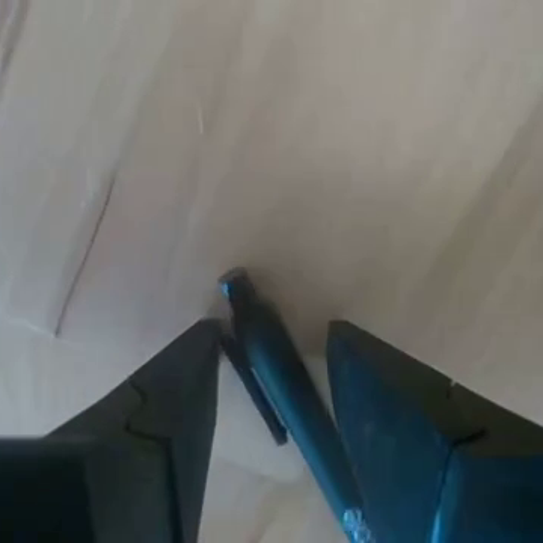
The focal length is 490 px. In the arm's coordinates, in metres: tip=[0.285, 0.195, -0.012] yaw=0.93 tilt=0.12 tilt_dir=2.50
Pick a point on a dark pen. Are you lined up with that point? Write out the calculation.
Dark pen: pixel (254, 326)
Where the gripper would land: (277, 353)
Gap right in the image ≈ -0.006 m
Gap up in the image ≈ 0.011 m
Image right, in the arm's axes = (cos(yaw), sin(yaw)) = (cos(0.93), sin(0.93)) = (0.598, 0.802)
Image up, in the arm's axes = (-sin(yaw), cos(yaw)) = (-0.802, 0.598)
Move = gap right * image right + gap up * image up = -0.006 * (0.598, 0.802) + 0.011 * (-0.802, 0.598) = (-0.012, 0.002) m
Target = tip + move = (0.285, 0.195) + (-0.012, 0.002) = (0.273, 0.197) m
Length of the move = sqrt((-0.012)^2 + 0.002^2) = 0.012 m
Lined up (within 0.02 m)? 0.012 < 0.02, so yes
